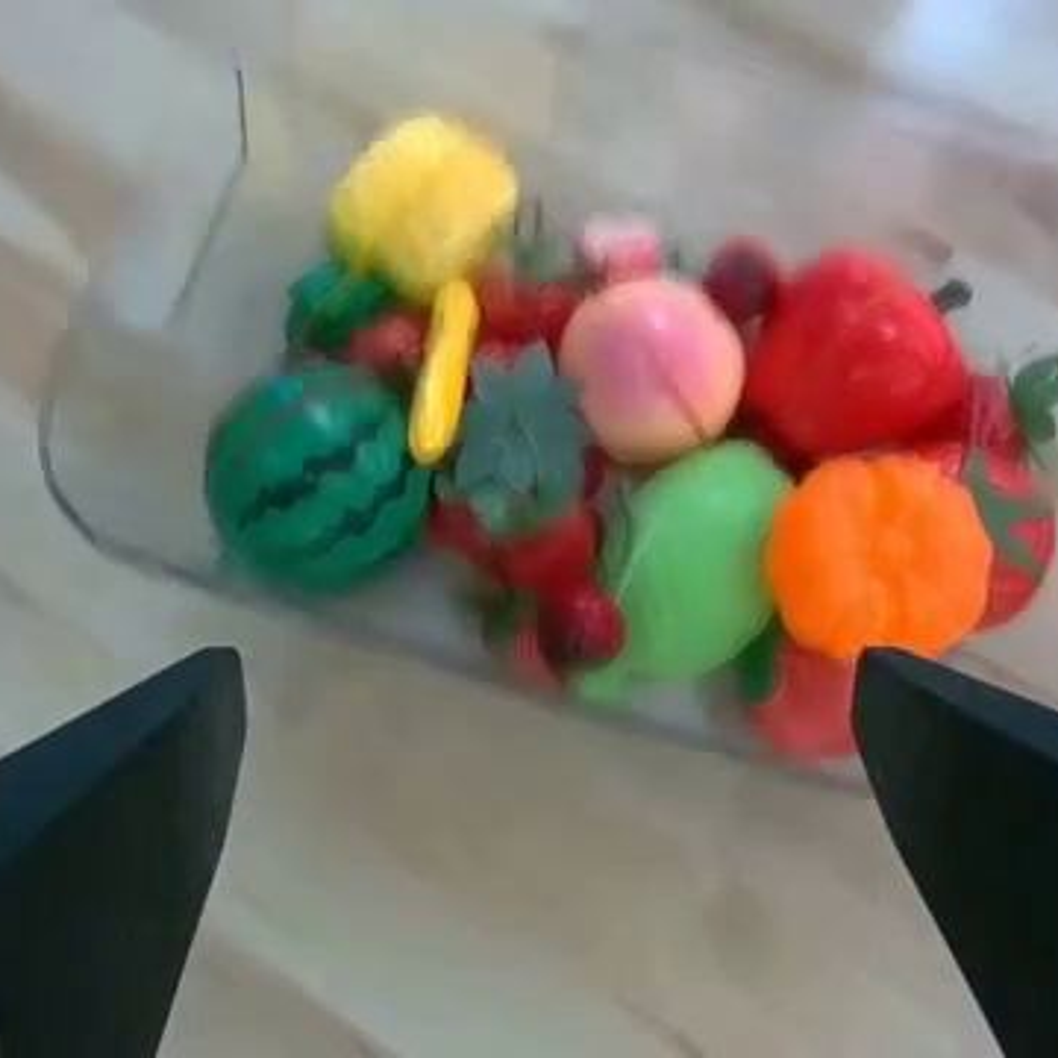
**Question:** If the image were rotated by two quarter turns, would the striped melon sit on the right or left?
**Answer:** right

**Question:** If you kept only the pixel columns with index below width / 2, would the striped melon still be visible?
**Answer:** yes

